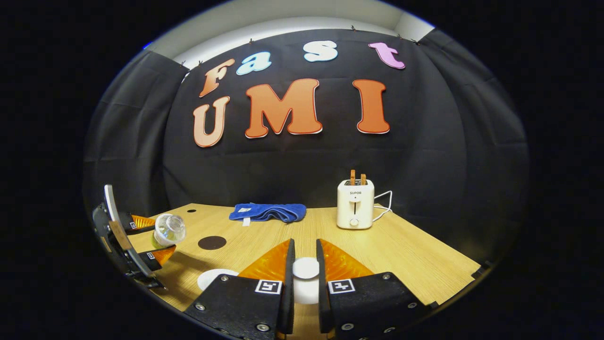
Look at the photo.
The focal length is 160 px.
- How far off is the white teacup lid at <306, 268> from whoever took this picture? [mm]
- That's 100 mm.
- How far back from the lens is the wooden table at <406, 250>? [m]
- 0.271 m, roughly.
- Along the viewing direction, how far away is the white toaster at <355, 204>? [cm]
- Its depth is about 44.1 cm.
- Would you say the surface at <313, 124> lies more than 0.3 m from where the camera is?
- yes
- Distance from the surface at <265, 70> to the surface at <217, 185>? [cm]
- It's about 79.5 cm.
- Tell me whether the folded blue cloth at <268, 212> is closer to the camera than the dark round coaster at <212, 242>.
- no
